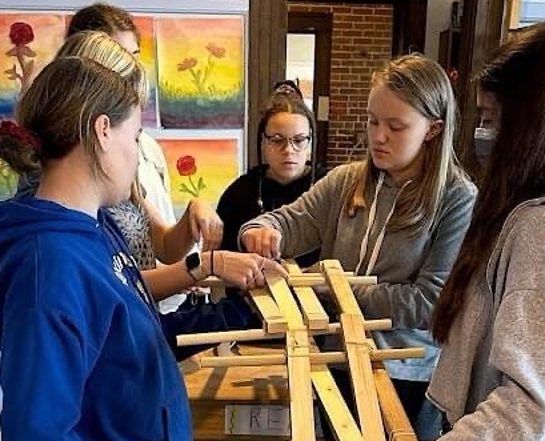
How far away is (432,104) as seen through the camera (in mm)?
1501

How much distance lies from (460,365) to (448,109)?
0.67 meters

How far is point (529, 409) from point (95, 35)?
3.17 ft

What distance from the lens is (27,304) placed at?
87cm

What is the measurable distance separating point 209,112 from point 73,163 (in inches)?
81.4

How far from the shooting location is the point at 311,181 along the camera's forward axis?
2224mm

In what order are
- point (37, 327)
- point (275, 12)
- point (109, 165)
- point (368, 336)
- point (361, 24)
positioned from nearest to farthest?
1. point (37, 327)
2. point (109, 165)
3. point (368, 336)
4. point (275, 12)
5. point (361, 24)

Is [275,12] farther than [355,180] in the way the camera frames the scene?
Yes

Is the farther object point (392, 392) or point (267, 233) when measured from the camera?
point (267, 233)

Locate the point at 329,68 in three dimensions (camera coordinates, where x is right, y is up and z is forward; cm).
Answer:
(56, 147, 688)

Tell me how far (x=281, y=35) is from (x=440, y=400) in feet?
7.12

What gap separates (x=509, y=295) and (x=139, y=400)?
0.54 metres

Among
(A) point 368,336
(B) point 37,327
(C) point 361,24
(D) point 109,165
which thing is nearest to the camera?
(B) point 37,327

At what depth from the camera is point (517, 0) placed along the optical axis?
9.63 feet

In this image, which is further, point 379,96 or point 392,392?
point 379,96

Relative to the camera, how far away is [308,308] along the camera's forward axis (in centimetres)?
133

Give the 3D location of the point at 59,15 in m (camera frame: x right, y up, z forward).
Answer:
(-0.87, 0.83, 2.94)

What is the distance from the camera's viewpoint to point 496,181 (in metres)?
1.04

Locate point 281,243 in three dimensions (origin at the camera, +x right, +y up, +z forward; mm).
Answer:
(23, -56, 1714)

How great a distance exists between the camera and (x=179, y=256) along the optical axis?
68.2 inches

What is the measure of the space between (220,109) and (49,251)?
217cm

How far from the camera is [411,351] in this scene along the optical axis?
1.28m

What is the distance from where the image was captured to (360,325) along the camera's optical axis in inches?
51.0
